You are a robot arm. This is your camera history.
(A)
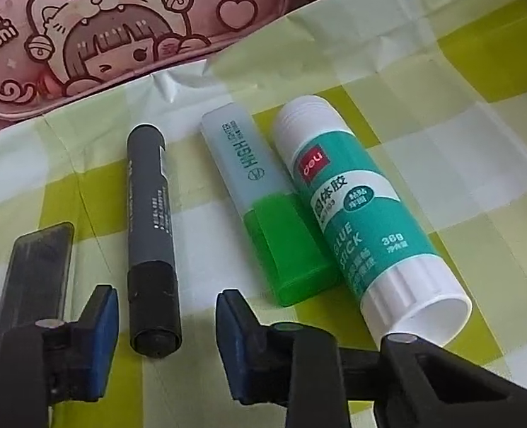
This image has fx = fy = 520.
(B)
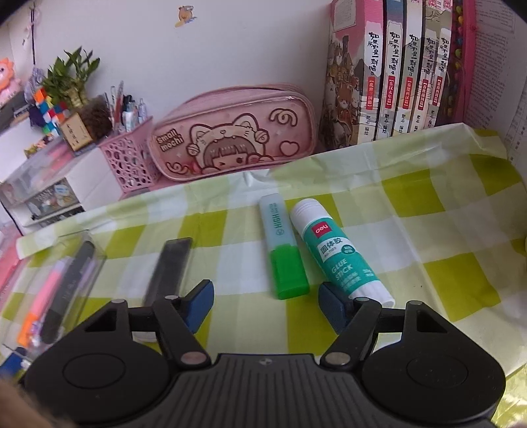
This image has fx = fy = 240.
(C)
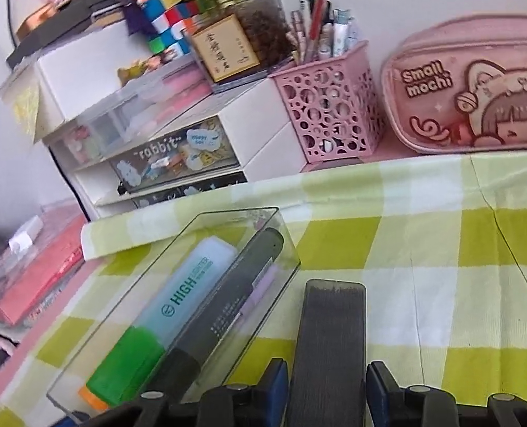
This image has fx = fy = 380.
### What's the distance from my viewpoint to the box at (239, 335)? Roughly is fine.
approx. 20 cm

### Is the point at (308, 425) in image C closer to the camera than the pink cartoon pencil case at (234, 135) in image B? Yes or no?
yes

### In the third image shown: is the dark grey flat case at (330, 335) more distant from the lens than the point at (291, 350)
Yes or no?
no

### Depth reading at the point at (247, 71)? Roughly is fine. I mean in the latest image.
approx. 35 cm

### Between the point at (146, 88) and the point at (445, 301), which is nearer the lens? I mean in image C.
the point at (445, 301)

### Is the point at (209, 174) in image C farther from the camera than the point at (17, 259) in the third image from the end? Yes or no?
yes

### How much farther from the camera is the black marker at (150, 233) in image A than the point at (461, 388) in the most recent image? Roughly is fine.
7 cm

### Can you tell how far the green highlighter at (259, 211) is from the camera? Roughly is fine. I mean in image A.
approx. 19 cm

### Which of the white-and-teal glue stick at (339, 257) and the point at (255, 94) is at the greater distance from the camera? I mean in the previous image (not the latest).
the point at (255, 94)

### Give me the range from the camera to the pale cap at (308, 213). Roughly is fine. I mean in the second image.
approx. 19 cm

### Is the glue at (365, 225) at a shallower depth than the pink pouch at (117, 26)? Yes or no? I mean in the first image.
yes

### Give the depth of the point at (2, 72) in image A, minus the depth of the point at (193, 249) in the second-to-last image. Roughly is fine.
7 cm

